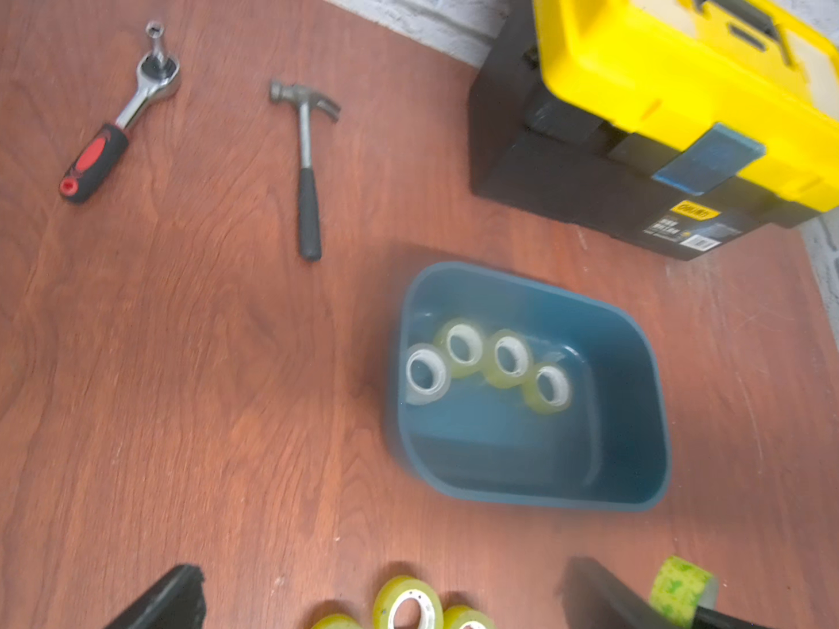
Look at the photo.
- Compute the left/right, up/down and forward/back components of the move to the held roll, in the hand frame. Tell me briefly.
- Travel 15 centimeters right, 10 centimeters down and 6 centimeters forward.
